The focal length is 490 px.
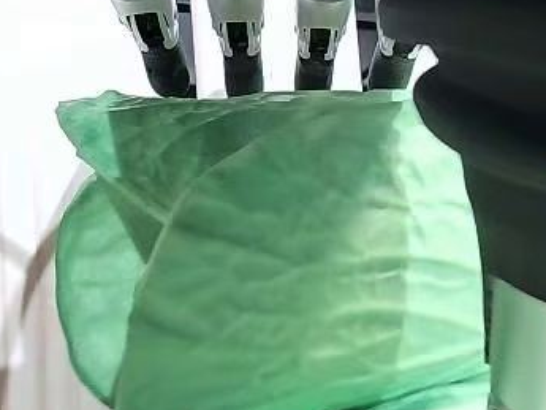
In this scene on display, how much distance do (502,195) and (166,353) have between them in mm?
85

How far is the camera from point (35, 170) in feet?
0.547

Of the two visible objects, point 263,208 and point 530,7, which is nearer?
point 530,7

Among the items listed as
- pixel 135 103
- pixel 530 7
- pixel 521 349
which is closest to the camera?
pixel 530 7

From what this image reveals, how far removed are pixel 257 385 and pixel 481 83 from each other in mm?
91

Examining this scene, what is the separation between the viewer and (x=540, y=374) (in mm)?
72

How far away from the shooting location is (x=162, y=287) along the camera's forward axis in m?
0.115

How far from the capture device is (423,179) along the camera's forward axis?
12.8 centimetres

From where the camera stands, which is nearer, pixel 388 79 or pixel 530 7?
pixel 530 7

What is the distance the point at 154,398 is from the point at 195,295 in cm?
2.8

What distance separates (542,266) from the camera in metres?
0.064

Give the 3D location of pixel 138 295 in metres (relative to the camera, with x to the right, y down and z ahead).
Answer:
(-0.032, 0.022, 0.119)

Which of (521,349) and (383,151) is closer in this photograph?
(521,349)

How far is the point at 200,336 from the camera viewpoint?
4.64 inches

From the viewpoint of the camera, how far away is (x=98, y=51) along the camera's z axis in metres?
0.177

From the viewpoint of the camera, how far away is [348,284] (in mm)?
125

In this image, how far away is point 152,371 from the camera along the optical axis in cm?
11.9

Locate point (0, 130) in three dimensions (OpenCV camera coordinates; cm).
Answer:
(-8.9, -2.4, 16.6)

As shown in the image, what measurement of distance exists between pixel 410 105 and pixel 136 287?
0.287ft

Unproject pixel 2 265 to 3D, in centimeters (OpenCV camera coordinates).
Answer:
(-8.7, 1.9, 16.1)

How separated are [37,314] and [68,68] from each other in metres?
0.084

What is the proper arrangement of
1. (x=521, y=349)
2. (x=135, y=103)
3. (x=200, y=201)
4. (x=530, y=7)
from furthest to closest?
(x=135, y=103) → (x=200, y=201) → (x=521, y=349) → (x=530, y=7)
